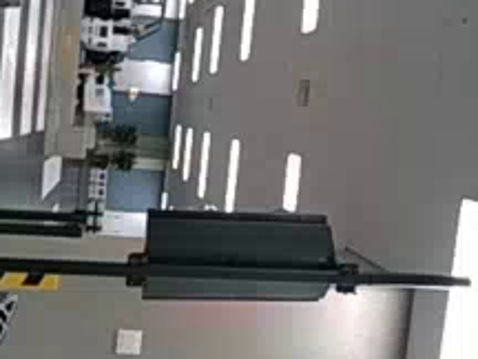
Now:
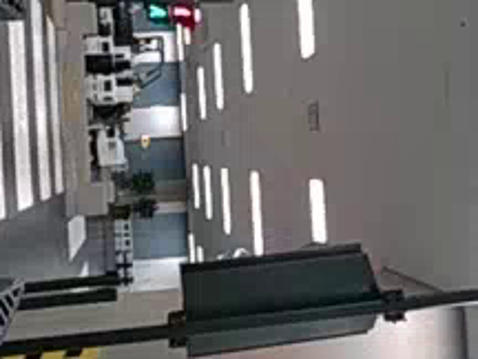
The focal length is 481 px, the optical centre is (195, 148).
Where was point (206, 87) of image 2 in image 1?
[203, 49]
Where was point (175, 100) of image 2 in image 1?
[170, 58]
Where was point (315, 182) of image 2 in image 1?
[293, 157]
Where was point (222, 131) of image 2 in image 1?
[211, 96]
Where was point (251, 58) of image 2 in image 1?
[251, 26]
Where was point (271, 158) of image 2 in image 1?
[255, 127]
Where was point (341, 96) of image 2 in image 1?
[334, 76]
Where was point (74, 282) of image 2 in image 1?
[43, 215]
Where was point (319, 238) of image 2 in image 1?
[288, 208]
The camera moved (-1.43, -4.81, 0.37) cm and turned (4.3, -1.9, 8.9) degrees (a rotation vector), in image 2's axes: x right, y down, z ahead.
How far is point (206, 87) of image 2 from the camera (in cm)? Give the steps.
Same point in image 1: (203, 49)
Lens distortion: small
Without the rotation = (203, 49) rotated by (-4.3, 1.9, -8.9) degrees = (206, 85)
Disparity in y = 85 - 87 = -2 px, too small to triangulate
Estimated depth ≈ 941.4 cm
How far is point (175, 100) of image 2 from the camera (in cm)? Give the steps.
Same point in image 1: (170, 58)
Lens distortion: small
Without the rotation = (170, 58) rotated by (-4.3, 1.9, -8.9) degrees = (175, 99)
Disparity in y = 99 - 100 = -1 px, too small to triangulate
Estimated depth ≈ 1109.6 cm
